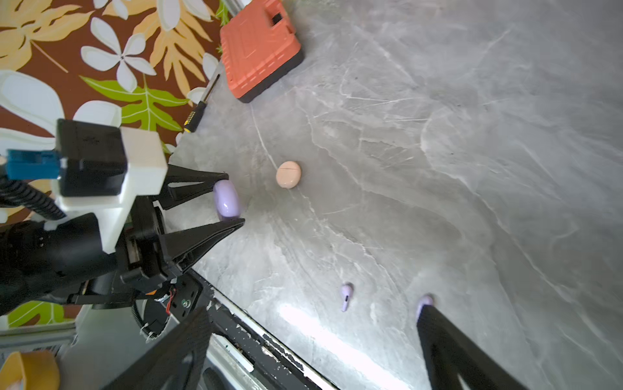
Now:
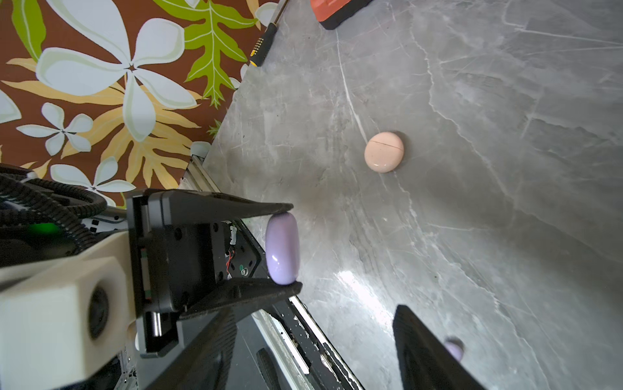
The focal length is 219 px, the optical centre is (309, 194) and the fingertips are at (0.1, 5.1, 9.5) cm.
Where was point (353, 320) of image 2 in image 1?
[283, 303]
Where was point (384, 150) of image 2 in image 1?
[288, 172]
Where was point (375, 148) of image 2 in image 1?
[282, 172]
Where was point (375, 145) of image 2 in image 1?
[282, 170]
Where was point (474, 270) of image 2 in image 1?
[350, 233]
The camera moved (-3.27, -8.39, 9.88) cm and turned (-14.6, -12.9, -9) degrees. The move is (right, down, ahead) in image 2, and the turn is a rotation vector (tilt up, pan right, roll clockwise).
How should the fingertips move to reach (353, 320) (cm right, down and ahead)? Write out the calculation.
In image 1: (283, 303)
Lens distortion: small
With the camera's turn undone = (283, 303) rotated by (14.6, 12.9, 9) degrees = (322, 238)
Parallax in y = 238 − 320 = -82 px
Pixels from centre = 238 − 194 = 44 px
Depth = (focal length × move down − pixels from centre × move ahead) ÷ parallax = (219 × (-8.39) − 44 × 9.88) ÷ (-82) = (-1837.41 − 434.72) ÷ (-82) = -2272.13 ÷ (-82) = 27.7 cm
Right of the camera ≈ 5.6 cm
Down from the camera ≈ 14.8 cm
Offset = (right, down, depth) − fingertips = (5.6, 14.8, 27.7) − (0.1, 5.1, 9.5) = (5.5, 9.7, 18.2) cm
Between the fingers? no
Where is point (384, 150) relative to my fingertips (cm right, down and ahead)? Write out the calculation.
In image 1: (288, 172)
Lens distortion: small
With the camera's turn undone = (288, 172) rotated by (14.6, 12.9, 9) degrees = (346, 113)
Parallax in x = 346 − 384 = -38 px
Pixels from centre = 346 − 309 = 37 px
Depth = (focal length × move right − pixels from centre × move ahead) ÷ parallax = (219 × (-3.27) − 37 × 9.88) ÷ (-38) = (-716.13 − 365.56) ÷ (-38) = -1081.69 ÷ (-38) = 28.5 cm
Right of the camera ≈ 9.7 cm
Down from the camera ≈ -5.3 cm
Offset = (right, down, depth) − fingertips = (9.7, -5.3, 28.5) − (0.1, 5.1, 9.5) = (9.6, -10.4, 19.0) cm
Between the fingers? no
